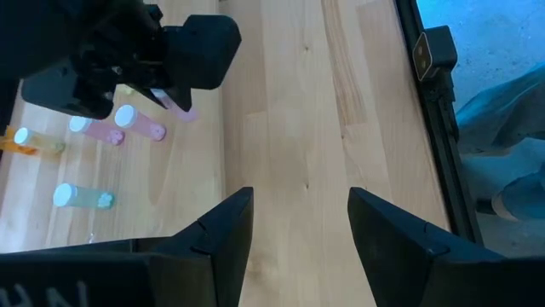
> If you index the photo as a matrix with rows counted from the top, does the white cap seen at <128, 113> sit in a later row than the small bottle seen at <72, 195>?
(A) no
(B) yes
A
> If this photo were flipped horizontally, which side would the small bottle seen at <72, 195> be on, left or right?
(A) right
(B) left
A
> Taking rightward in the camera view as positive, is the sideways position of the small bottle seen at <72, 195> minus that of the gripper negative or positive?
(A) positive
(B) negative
B
